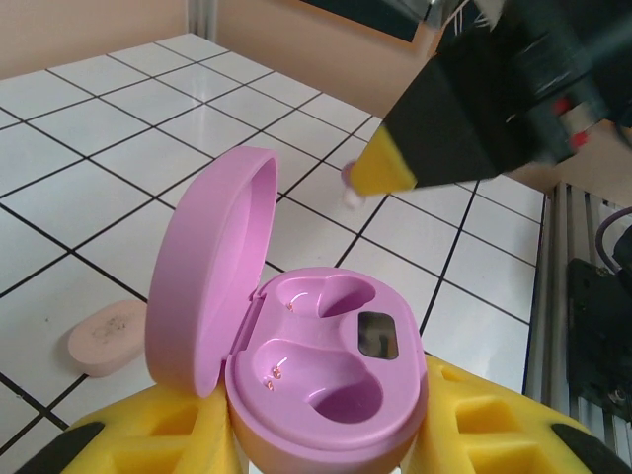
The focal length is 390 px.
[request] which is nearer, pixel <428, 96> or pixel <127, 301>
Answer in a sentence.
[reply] Pixel <428, 96> is closer.
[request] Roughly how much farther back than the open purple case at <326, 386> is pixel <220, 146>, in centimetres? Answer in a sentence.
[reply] Pixel <220, 146> is 42.5 cm farther back.
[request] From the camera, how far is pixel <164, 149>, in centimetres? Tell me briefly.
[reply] Roughly 47.3 cm.
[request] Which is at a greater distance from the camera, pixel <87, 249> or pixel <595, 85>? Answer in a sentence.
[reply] Pixel <87, 249> is farther.
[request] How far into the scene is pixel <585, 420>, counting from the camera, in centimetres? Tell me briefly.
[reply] 33.4 cm from the camera.
